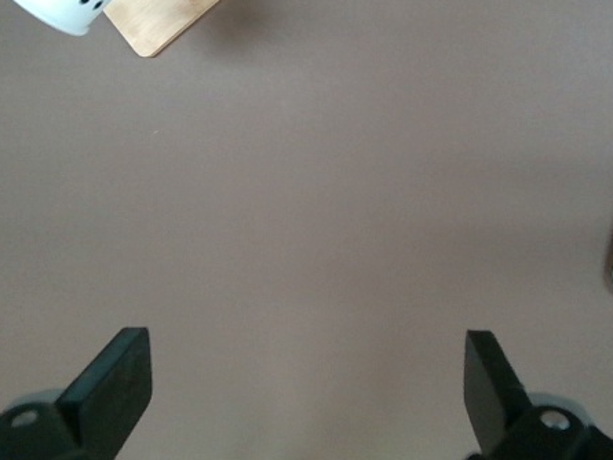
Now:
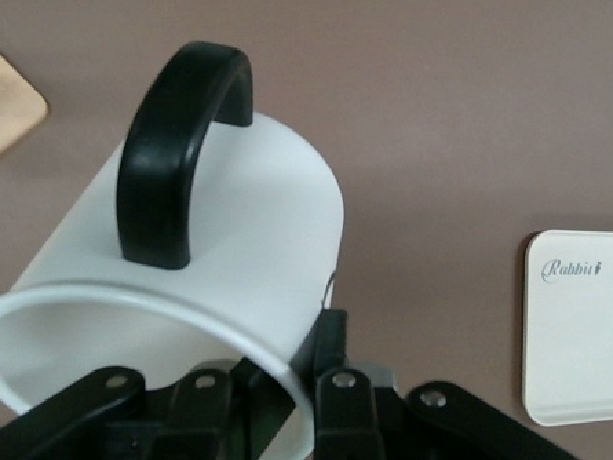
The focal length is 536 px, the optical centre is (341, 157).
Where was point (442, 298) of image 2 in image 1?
[547, 168]
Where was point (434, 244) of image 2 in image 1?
[547, 119]
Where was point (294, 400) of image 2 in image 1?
on the gripper
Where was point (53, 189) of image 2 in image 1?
[241, 37]
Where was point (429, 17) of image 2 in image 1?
out of view
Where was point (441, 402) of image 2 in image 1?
on the gripper
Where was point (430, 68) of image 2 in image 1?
out of view
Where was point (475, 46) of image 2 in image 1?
out of view
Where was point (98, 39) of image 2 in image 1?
out of view
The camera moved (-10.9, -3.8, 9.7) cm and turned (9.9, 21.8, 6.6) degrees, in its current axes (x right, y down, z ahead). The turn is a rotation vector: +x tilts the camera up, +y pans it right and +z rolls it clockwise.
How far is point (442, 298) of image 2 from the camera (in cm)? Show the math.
Same point in image 1: (547, 168)
Lens distortion: small
Corrected for the turn = (547, 168) rotated by (-9.9, -21.8, -6.6) degrees = (340, 248)
Disparity in x = 340 − 442 = -102 px
Pixels from centre = 340 − 341 = -1 px
Depth = (focal length × move right − pixels from centre × move ahead) ÷ disparity = (536 × (-10.9) − (-1) × 9.7) ÷ (-102) = (-5842.4 − (-9.7)) ÷ (-102) = -5832.7 ÷ (-102) = 57.2 cm
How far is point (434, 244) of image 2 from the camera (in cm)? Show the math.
Same point in image 1: (547, 119)
Lens distortion: small
Corrected for the turn = (547, 119) rotated by (-9.9, -21.8, -6.6) degrees = (334, 202)
Disparity in x = 334 − 434 = -100 px
Pixels from centre = 334 − 341 = -7 px
Depth = (focal length × move right − pixels from centre × move ahead) ÷ disparity = (536 × (-10.9) − (-7) × 9.7) ÷ (-100) = (-5842.4 − (-67.9)) ÷ (-100) = -5774.5 ÷ (-100) = 57.7 cm
